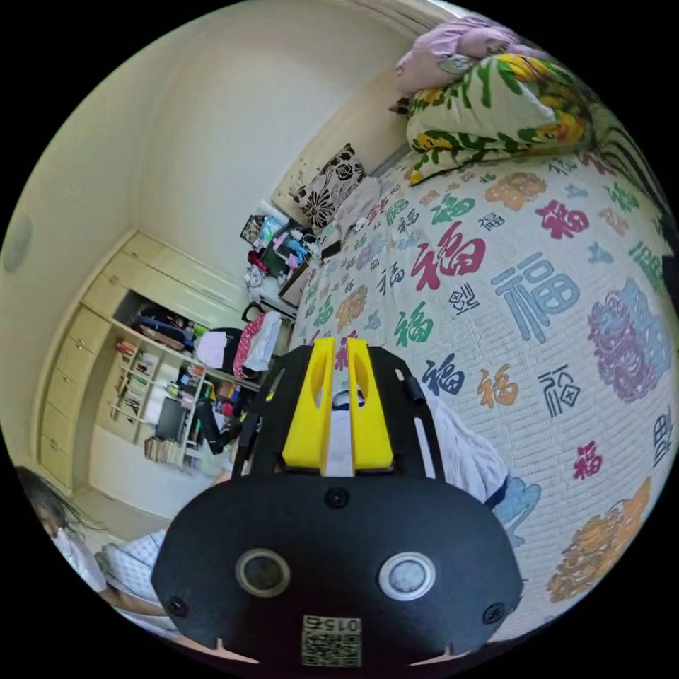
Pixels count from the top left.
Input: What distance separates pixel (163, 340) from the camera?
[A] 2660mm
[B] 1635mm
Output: [B]
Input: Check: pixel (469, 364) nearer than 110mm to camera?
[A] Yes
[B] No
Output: [B]
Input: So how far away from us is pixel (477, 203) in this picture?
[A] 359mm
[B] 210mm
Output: [A]
